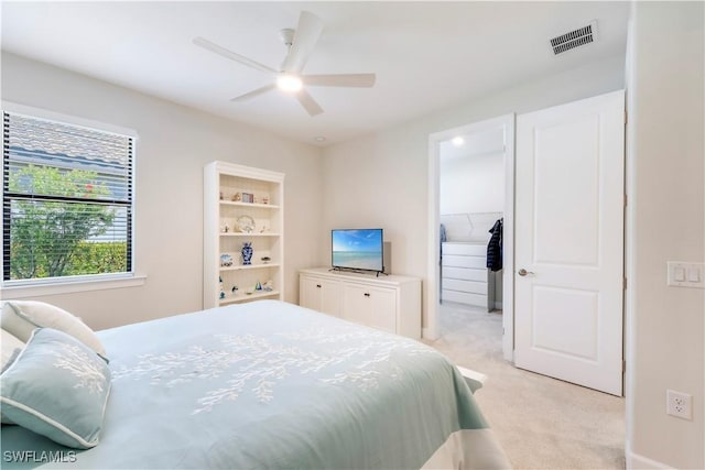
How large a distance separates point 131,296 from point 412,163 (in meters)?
3.29

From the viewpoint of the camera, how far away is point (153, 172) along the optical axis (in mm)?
3098

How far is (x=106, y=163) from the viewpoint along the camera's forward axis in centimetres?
286

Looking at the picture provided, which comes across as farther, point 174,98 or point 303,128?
point 303,128

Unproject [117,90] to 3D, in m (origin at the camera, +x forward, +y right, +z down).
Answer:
(2.87, -2.20, -1.35)

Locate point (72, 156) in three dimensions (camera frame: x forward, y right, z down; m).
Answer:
(2.69, -2.47, -0.69)

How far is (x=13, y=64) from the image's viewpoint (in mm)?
2371

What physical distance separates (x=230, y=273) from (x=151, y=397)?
9.10 feet

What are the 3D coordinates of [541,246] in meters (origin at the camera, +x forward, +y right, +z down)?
(2.66, 1.64, 0.10)

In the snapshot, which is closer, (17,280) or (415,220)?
(17,280)

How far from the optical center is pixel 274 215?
4.06 metres

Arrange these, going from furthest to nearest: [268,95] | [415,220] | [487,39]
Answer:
[415,220]
[268,95]
[487,39]

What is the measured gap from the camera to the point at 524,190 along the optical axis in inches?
108

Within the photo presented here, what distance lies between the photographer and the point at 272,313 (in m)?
2.16

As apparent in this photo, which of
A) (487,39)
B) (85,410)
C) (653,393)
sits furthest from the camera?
(487,39)

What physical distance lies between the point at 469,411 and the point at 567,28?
249cm

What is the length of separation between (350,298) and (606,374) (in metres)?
2.41

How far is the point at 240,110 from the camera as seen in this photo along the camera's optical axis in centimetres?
342

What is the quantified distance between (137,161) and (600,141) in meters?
4.08

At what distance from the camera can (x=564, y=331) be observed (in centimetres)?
254

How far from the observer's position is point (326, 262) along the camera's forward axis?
15.6 ft

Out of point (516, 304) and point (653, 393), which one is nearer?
point (653, 393)

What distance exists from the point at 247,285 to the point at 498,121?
11.1 feet
